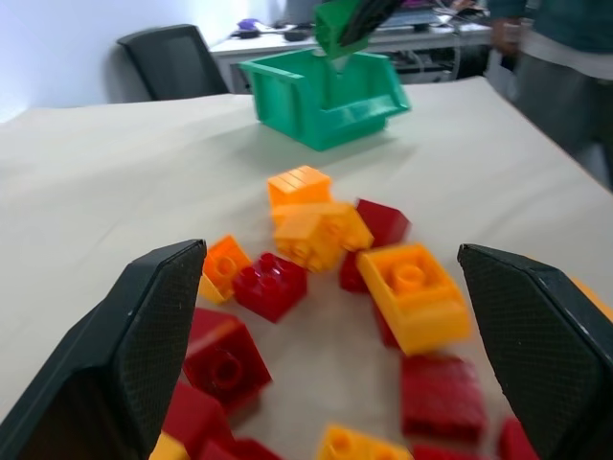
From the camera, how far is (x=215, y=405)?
0.432 feet

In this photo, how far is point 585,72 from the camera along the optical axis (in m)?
0.849

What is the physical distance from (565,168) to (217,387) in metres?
0.358

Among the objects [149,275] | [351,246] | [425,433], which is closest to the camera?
[149,275]

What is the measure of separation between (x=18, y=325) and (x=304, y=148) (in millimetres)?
312

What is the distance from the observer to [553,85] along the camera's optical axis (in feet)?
2.920

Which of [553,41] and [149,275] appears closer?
[149,275]

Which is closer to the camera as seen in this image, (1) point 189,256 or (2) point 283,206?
(1) point 189,256

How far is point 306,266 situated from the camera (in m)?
0.227

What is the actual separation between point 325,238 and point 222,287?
66 mm

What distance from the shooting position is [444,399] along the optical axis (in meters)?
0.149

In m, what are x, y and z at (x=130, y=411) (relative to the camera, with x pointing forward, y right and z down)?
(0.061, -0.029, 0.029)

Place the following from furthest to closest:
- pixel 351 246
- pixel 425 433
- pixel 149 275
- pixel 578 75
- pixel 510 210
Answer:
pixel 578 75 → pixel 510 210 → pixel 351 246 → pixel 425 433 → pixel 149 275

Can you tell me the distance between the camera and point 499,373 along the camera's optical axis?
0.270 feet

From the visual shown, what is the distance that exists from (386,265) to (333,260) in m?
0.044

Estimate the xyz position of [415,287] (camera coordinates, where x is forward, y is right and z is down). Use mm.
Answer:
(173, 50, 26)

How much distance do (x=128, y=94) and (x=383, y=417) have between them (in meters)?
0.945

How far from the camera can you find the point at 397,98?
425 millimetres

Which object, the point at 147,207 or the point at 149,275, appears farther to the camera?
the point at 147,207

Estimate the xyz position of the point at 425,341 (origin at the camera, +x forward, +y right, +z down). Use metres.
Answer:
(0.165, 0.052, 0.048)

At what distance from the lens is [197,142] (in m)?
0.478

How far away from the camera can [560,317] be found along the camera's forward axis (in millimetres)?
65

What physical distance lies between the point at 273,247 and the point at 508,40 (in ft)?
3.221
